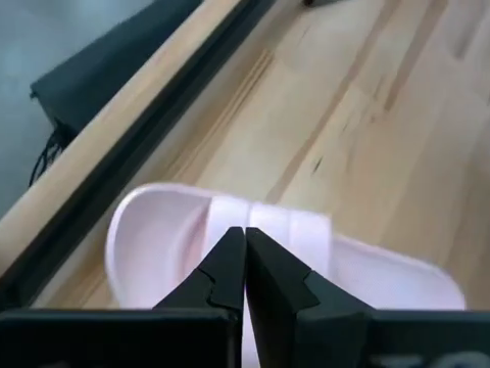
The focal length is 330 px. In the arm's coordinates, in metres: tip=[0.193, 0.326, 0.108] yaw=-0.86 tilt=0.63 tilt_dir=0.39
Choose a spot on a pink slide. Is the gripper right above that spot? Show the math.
Pink slide: pixel (173, 218)
Spot straight below the gripper: (195, 257)
Error right in the image ≈ -0.018 m
Error up in the image ≈ 0.023 m
Image right, in the arm's axes = (cos(yaw), sin(yaw)) = (cos(-0.86), sin(-0.86)) = (0.652, -0.758)
Image up, in the arm's axes = (-sin(yaw), cos(yaw)) = (0.758, 0.652)
Move = error right * image right + error up * image up = -0.018 * (0.652, -0.758) + 0.023 * (0.758, 0.652) = (0.006, 0.029) m
Target = tip + move = (0.193, 0.326) + (0.006, 0.029) = (0.199, 0.355) m
Distance to move = sqrt(0.006^2 + 0.029^2) = 0.030 m
Lined up (within 0.02 m)? 0.030 >= 0.02, so no
